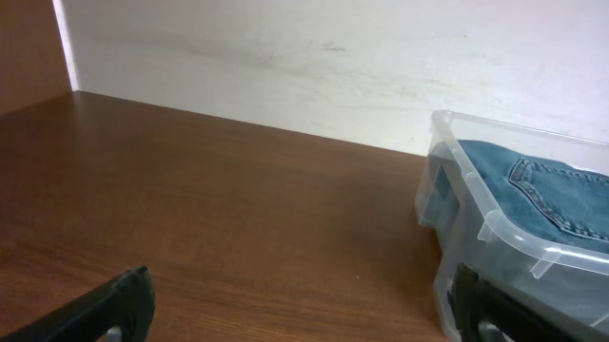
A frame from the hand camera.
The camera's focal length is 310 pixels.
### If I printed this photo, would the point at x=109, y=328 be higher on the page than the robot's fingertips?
no

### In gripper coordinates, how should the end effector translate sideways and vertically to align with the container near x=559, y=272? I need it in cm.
16.8 cm to the right; 7.7 cm down

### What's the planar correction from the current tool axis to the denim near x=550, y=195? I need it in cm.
24.7 cm to the right; 8.4 cm down

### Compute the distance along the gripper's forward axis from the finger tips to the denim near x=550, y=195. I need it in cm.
19.6 cm

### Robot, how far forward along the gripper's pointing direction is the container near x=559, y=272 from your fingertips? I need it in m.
0.082 m

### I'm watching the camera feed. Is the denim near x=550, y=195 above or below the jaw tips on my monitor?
above

